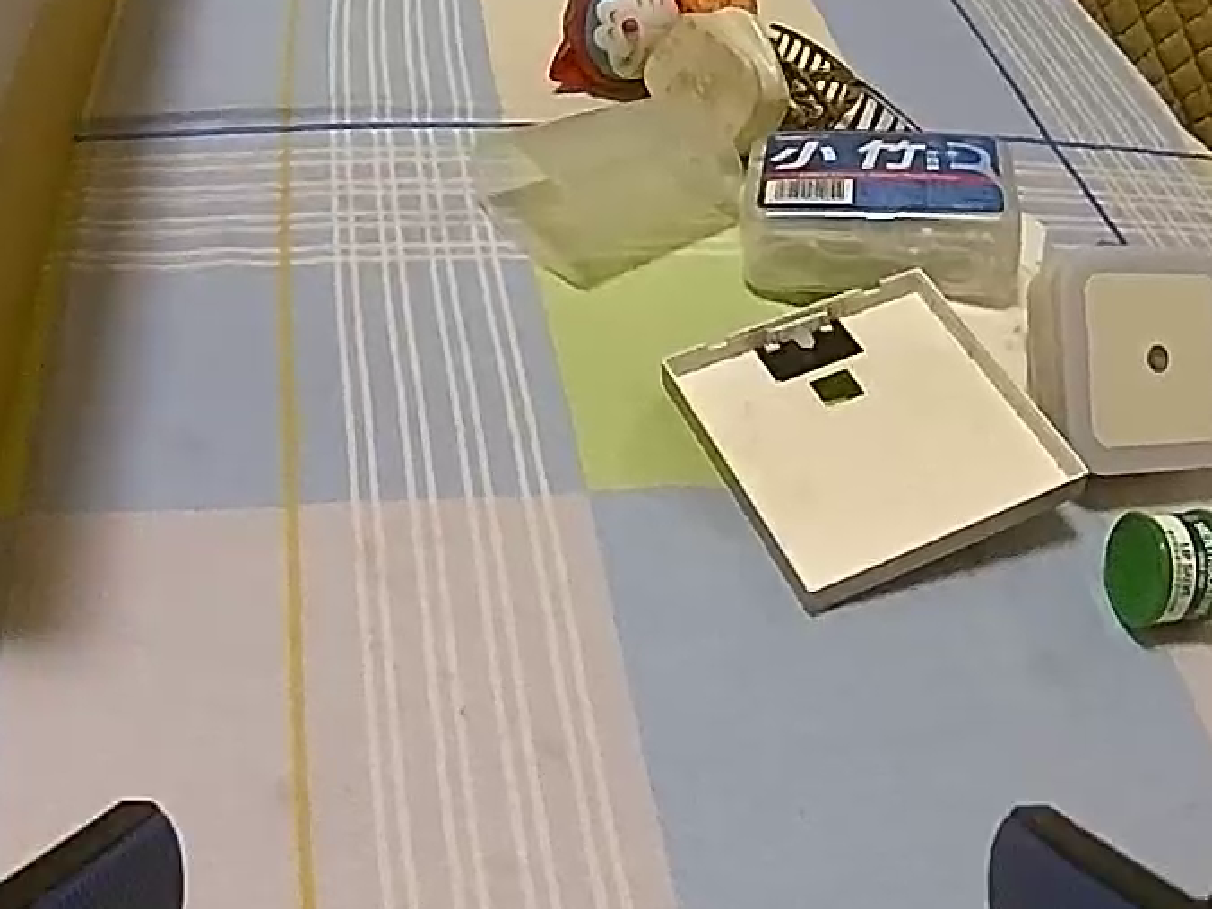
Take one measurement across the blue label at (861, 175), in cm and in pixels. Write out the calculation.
Real span ≈ 7.5 cm
Edge pixels: (761, 173), (1001, 179)
Span in pixels = √((1001 - 761)² + (179 - 173)²) = 240 px
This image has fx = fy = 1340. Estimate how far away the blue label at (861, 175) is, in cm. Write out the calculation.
Distance = focal length · real span / span in pixels = 1340 · 7.5 / 240 = 41.9 cm
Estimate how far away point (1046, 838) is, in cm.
12.8
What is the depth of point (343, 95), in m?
0.46
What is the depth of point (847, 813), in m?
0.29
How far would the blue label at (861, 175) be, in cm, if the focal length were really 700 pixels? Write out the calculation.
Distance = focal length · real span / span in pixels = 700 · 7.5 / 240 = 21.9 cm
